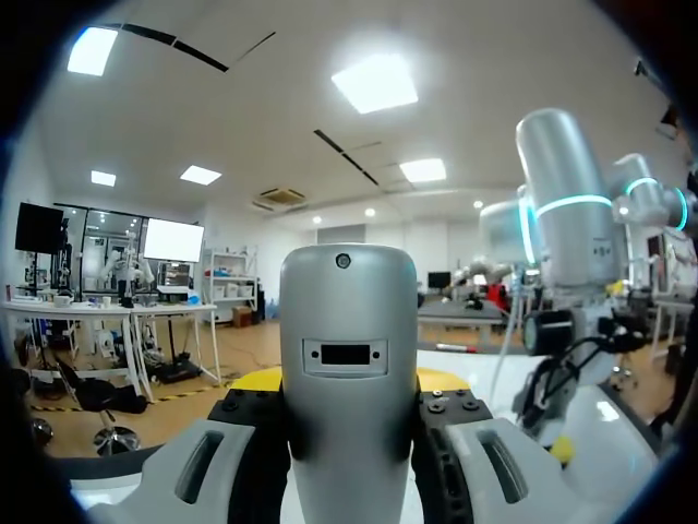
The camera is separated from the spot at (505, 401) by 0.3 m.
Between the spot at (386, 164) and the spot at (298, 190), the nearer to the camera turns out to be the spot at (386, 164).
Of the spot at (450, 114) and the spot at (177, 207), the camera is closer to the spot at (450, 114).
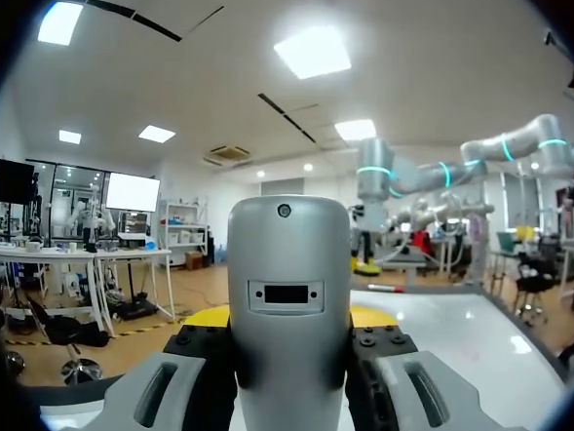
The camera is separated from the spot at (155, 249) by 1.7 m.
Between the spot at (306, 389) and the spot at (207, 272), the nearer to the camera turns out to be the spot at (306, 389).
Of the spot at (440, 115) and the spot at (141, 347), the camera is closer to the spot at (141, 347).
